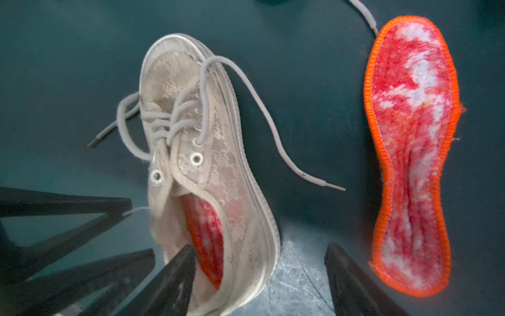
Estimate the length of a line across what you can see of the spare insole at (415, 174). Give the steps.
Real size ≈ 24.3 cm
Edges: (410, 16), (420, 296)
Size in the image = √((420 - 410)² + (296 - 16)²) = 280 px
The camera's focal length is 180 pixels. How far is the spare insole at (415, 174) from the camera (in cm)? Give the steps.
Depth = focal length × real size / size in the image = 180 × 24.3 / 280 = 15.6 cm
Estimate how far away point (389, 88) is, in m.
0.172
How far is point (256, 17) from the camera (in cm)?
22.2
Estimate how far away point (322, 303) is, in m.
0.168
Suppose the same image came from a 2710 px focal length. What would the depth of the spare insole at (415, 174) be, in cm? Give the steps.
Depth = focal length × real size / size in the image = 2710 × 24.3 / 280 = 235.2 cm
